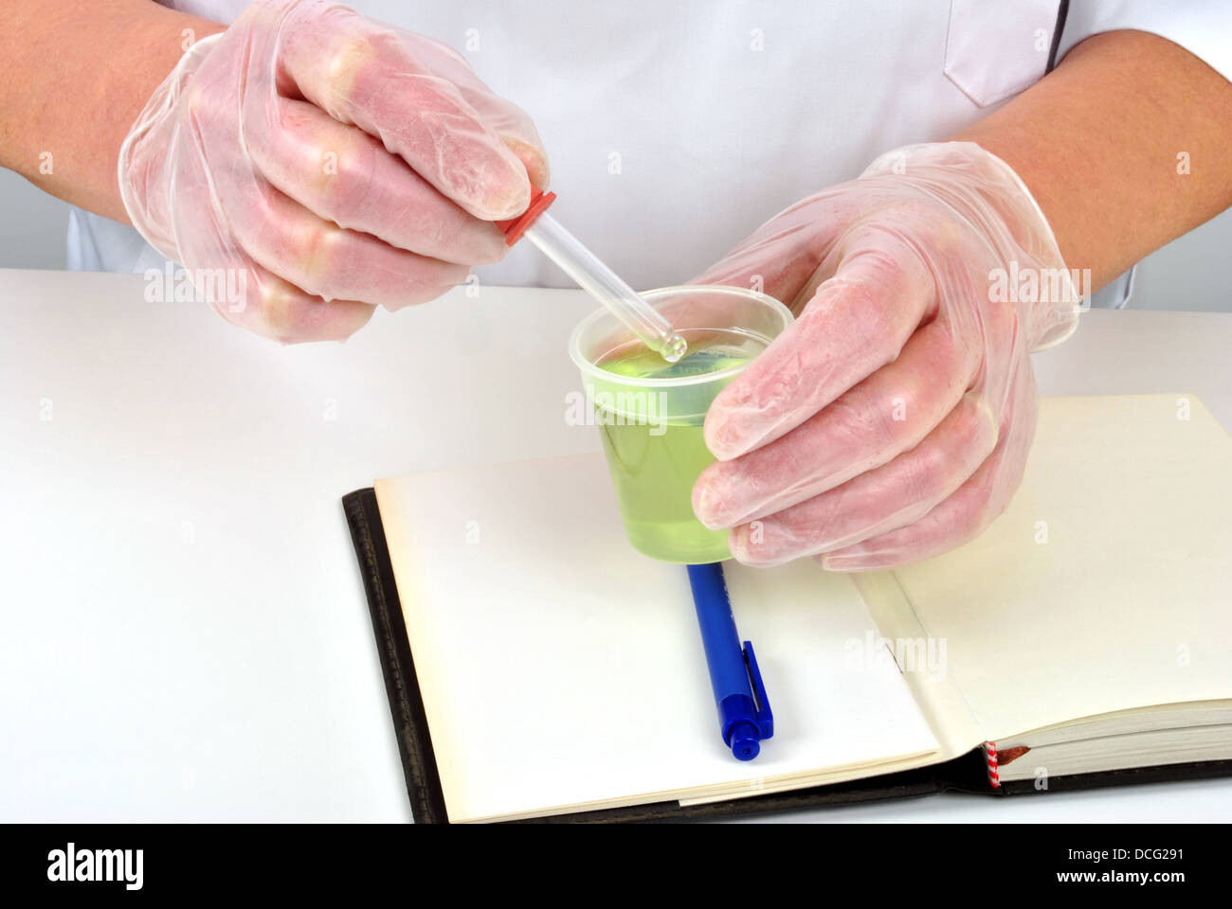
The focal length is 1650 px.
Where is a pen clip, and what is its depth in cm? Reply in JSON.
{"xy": [759, 694], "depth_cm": 41.7}
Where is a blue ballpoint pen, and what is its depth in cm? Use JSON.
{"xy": [730, 666], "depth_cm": 42.2}
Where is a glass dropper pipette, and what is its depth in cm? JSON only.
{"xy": [592, 276], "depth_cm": 44.5}
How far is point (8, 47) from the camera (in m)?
0.590
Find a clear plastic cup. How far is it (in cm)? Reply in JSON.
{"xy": [668, 405], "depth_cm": 42.7}
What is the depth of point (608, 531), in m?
0.489
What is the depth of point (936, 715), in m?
0.423
